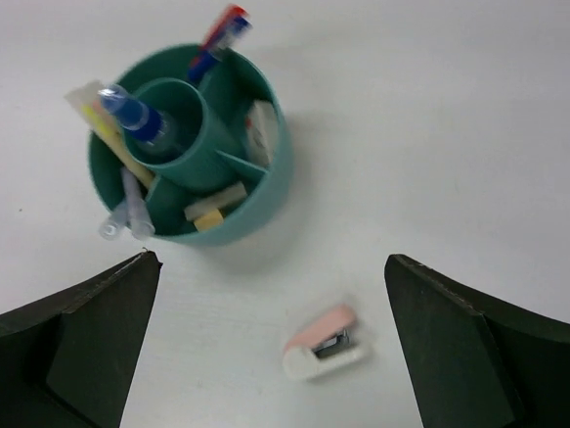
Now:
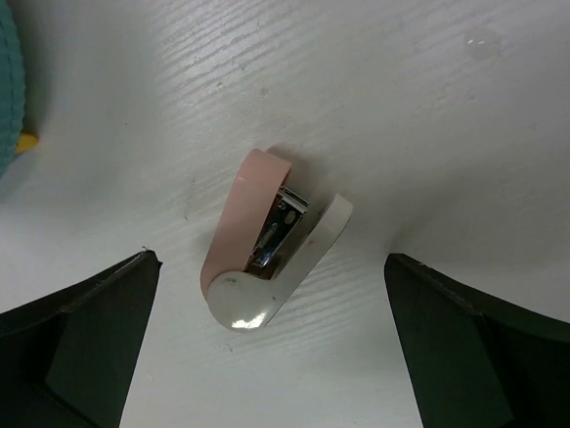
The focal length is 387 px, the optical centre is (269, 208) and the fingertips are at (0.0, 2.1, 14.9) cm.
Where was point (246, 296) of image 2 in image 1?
[307, 362]
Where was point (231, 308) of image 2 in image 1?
[295, 365]
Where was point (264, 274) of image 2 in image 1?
[318, 357]
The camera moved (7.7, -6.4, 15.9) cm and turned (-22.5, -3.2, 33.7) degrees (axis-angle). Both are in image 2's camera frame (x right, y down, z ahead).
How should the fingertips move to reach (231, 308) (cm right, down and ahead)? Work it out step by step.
In image 1: (295, 365)
Lens distortion: small
Corrected for the turn = (295, 365) rotated by (22.5, 3.2, -33.7) degrees = (350, 170)
Parallax in y = 170 - 308 = -138 px
Pixels from centre = 170 - 208 = -38 px
Depth = (focal length * move down - pixels from centre * move ahead) / parallax = (387 * (-6.4) - (-38) * 15.9) / (-138) = (-2476.8 - (-604.2)) / (-138) = -1872.6 / (-138) = 13.6 cm
Right of the camera = (x - centre x) * depth / focal length = (231 - 269) * 13.6 / 387 = -1.3 cm
Down from the camera = (y - centre y) * depth / focal length = (308 - 208) * 13.6 / 387 = 3.5 cm
From the fingertips = (right, down, depth) - fingertips = (-1.3, 3.5, 13.6) - (0.0, 2.1, 14.9) = (-1.3, 1.4, -1.3) cm
Would closing now pinch that exact spot? yes
